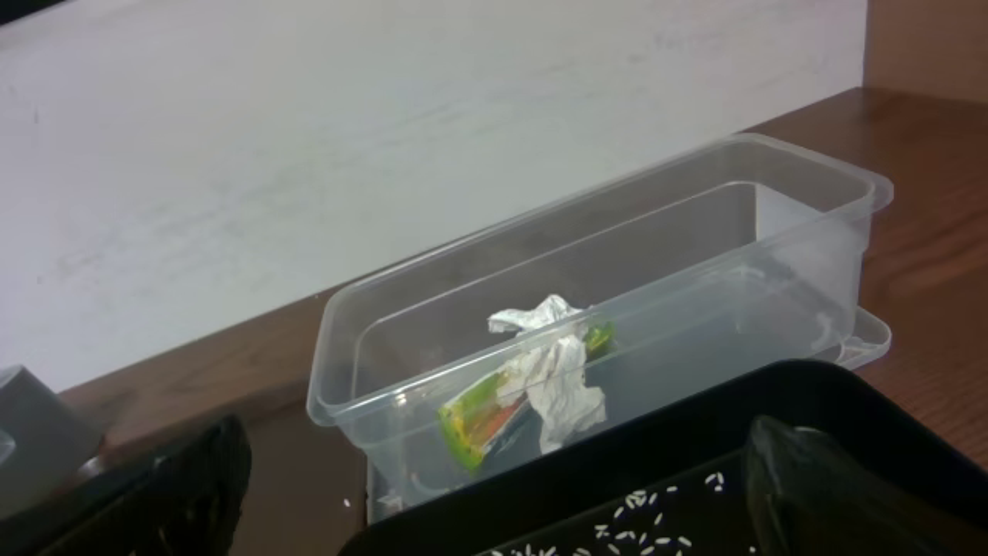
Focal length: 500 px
I need the approach-axis distance from the fingertips to the black tray at (519, 508). Tell me briefly. Answer: 11.3 cm in the pointing direction.
I'm aiming for the black tray at (519, 508): left or right from here? Tell me briefly. Answer: Right.
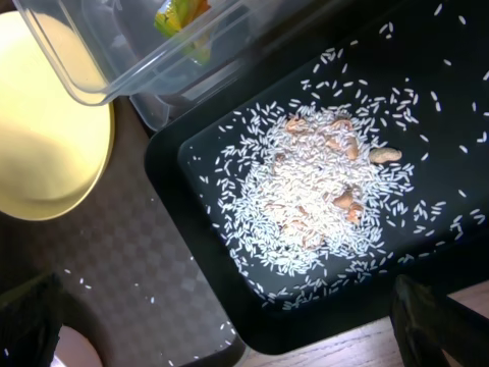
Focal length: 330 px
I need the approach-axis distance from the fingertips to the black tray at (485, 45). Tell me briefly. Answer: 15.8 cm in the pointing direction.
I'm aiming for the black tray at (485, 45): left or right from here? Tell me briefly. Answer: Right.
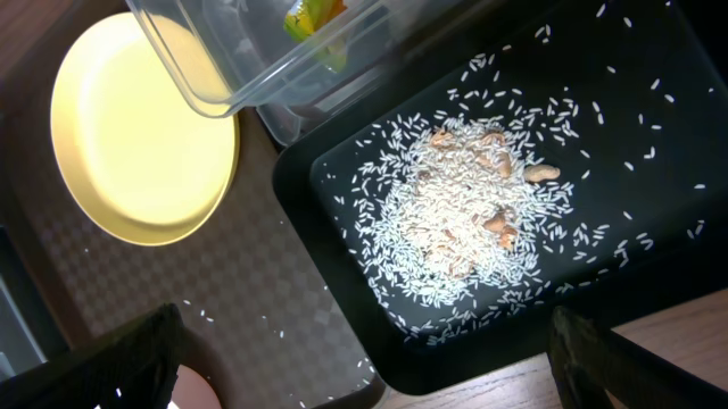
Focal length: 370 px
I need the approach-axis distance from the fingertips to the black tray at (671, 273). Tell me briefly. Answer: 10.9 cm in the pointing direction.
I'm aiming for the black tray at (671, 273): left or right from here? Tell me briefly. Answer: Right.
